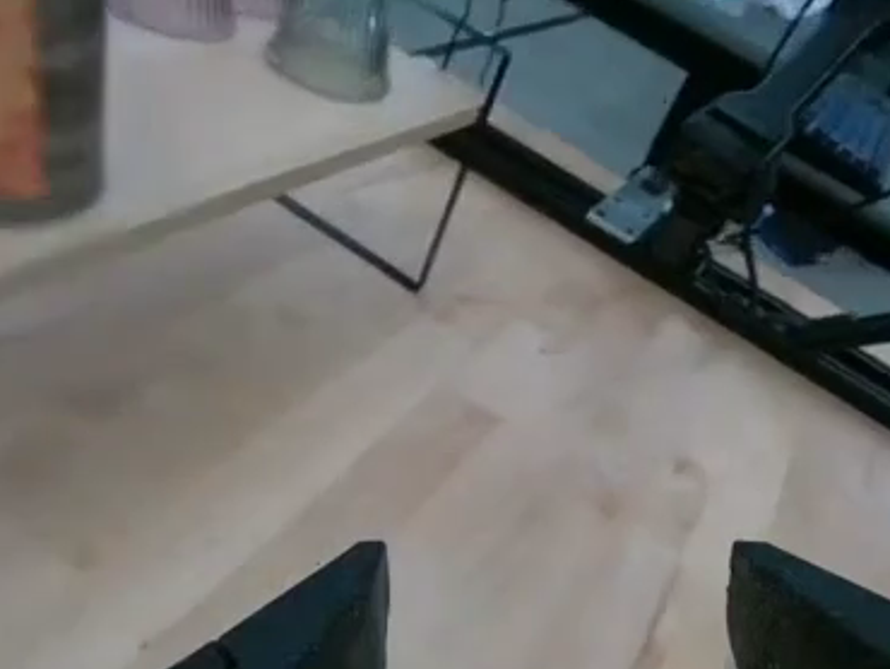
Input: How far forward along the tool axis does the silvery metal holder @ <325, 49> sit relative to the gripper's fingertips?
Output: 14 in.
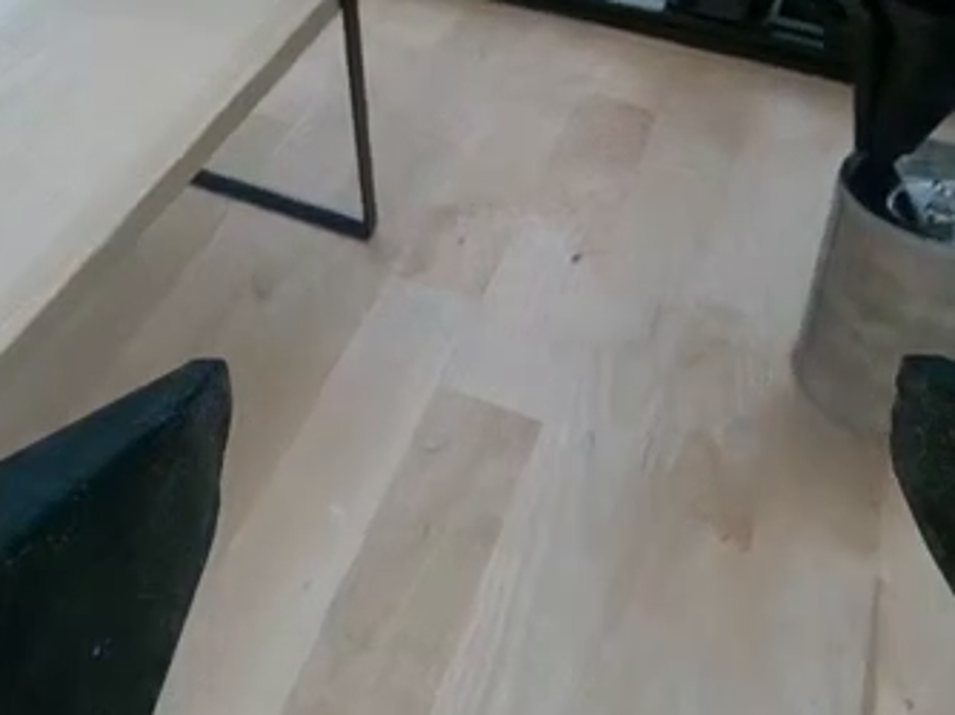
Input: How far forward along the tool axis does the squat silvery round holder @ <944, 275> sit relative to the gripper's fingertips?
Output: 8 in.
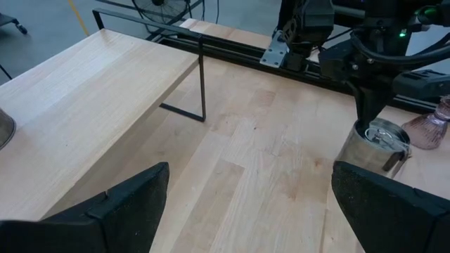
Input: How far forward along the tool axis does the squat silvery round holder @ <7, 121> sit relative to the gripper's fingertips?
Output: 5 in.
